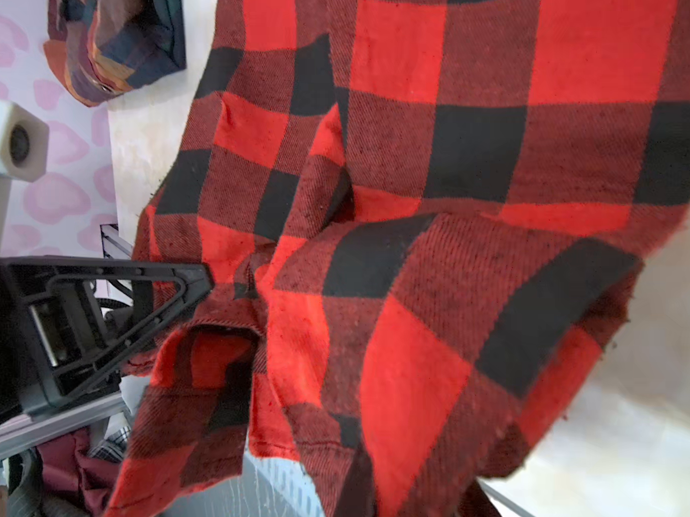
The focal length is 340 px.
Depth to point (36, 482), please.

0.530 metres

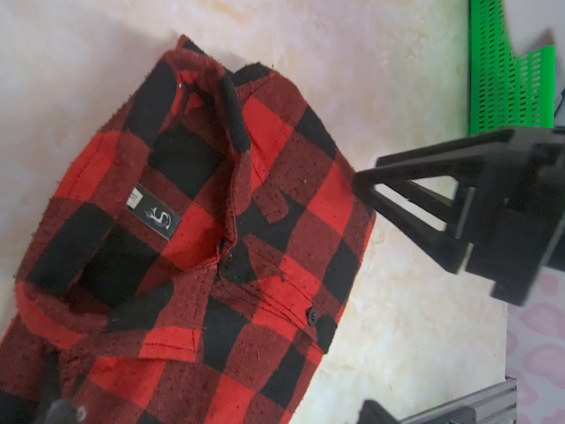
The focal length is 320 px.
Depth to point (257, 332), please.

0.208 metres

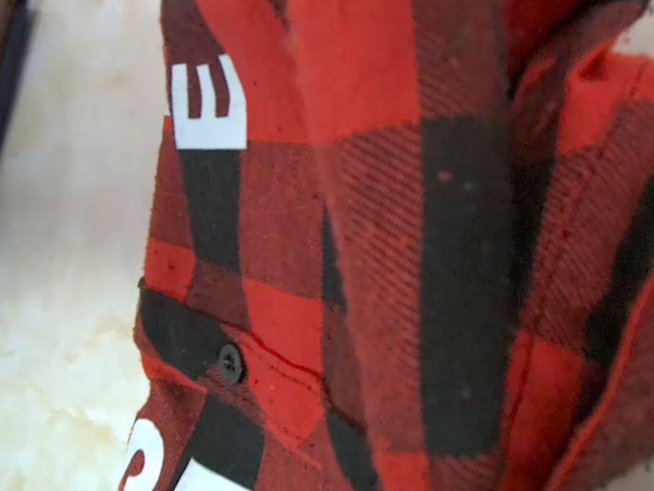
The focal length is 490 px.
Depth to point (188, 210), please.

0.195 metres

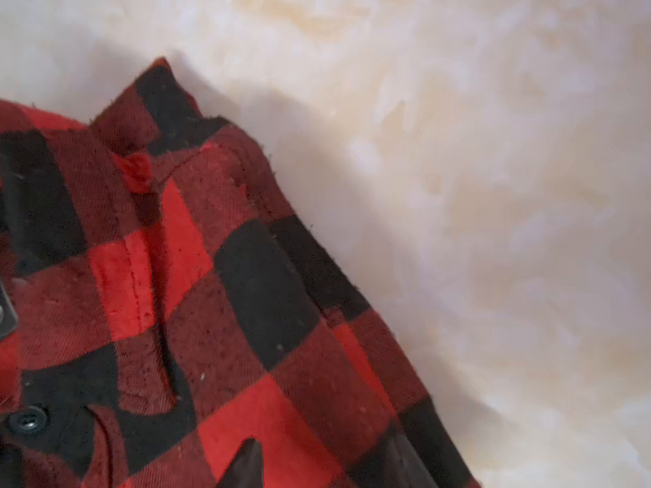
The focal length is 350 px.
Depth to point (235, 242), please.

0.117 metres

